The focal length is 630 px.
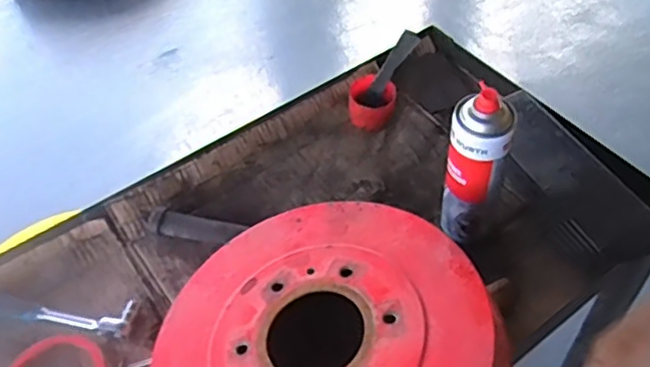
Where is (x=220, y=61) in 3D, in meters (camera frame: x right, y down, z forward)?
(-0.378, -0.443, 2.309)

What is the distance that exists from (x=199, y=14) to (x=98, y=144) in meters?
0.73

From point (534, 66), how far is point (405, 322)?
5.732ft

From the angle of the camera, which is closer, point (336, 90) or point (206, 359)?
point (206, 359)

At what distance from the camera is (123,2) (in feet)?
8.20

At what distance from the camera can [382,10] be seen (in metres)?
2.44

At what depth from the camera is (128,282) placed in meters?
0.76

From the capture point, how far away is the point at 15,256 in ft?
2.55

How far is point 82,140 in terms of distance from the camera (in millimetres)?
2073

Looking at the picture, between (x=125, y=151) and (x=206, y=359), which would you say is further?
(x=125, y=151)

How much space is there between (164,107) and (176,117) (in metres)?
0.07

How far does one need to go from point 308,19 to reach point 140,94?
2.324 feet

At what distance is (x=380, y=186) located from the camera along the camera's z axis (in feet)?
2.74

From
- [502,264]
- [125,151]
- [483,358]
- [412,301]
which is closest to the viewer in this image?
[483,358]

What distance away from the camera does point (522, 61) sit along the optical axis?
7.046ft

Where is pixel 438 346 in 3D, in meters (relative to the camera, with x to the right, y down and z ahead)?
(0.097, 0.139, 0.542)

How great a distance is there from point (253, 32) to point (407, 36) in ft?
5.48

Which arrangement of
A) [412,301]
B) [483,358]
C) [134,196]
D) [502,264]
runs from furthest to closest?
[134,196], [502,264], [412,301], [483,358]

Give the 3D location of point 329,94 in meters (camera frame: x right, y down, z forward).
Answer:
(0.006, -0.128, 0.908)

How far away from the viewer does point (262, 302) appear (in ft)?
2.03

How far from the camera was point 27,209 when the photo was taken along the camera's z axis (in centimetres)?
192.5

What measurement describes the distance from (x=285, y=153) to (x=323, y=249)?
0.27m

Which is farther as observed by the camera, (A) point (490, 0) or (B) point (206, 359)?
(A) point (490, 0)
